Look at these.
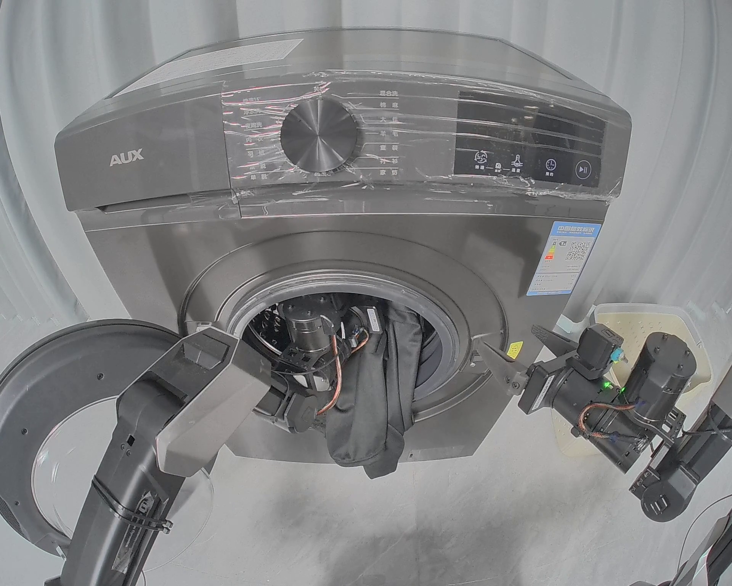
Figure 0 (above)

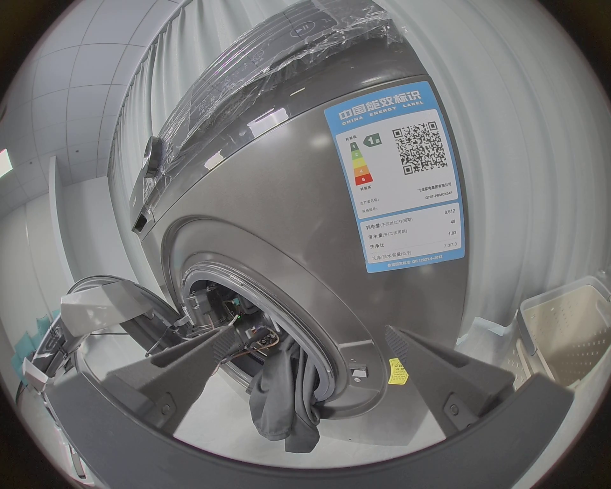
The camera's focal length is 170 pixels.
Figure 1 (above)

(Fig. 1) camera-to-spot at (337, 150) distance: 9.0 cm
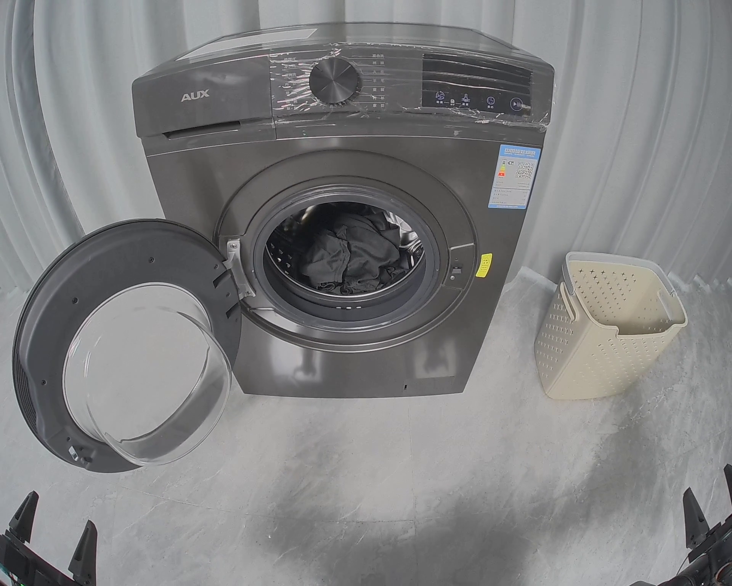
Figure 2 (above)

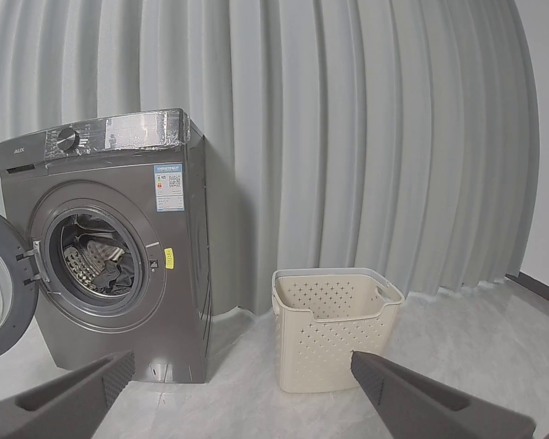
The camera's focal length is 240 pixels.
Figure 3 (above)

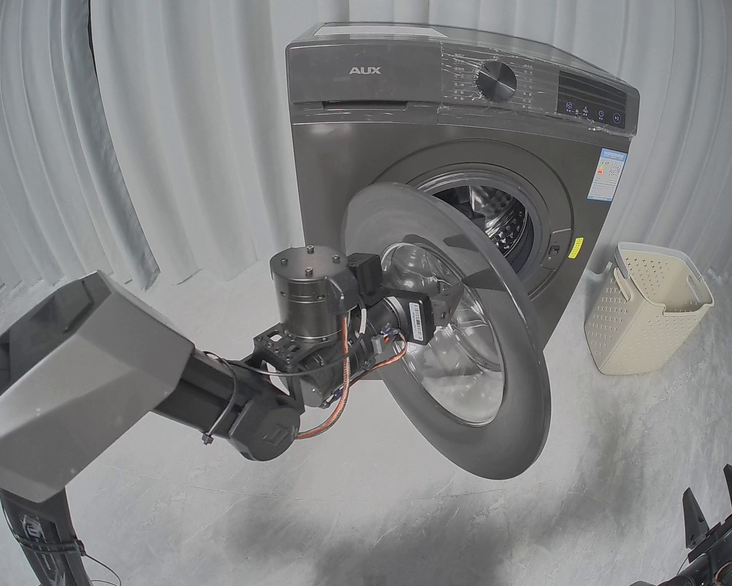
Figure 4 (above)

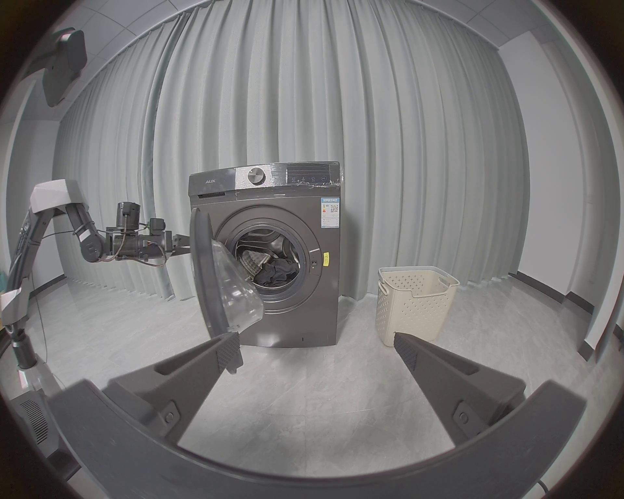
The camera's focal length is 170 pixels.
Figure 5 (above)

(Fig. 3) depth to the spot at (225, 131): 92.7 cm
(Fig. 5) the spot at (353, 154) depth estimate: 94.1 cm
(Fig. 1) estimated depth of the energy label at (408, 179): 8.0 cm
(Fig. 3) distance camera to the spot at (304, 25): 84.5 cm
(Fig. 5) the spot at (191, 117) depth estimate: 81.4 cm
